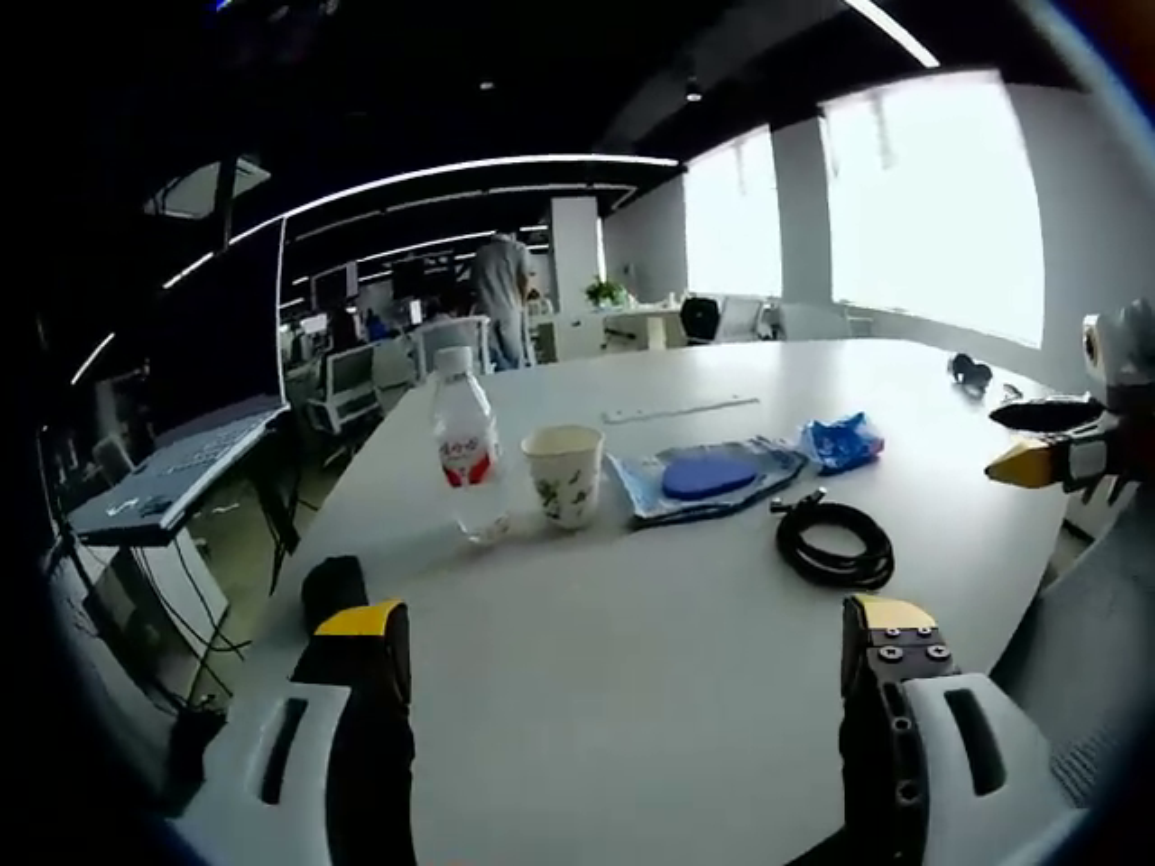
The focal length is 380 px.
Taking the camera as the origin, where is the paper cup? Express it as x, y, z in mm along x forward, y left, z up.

(311, 39, -9)

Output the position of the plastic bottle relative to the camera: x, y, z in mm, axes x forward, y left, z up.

(298, 114, -14)

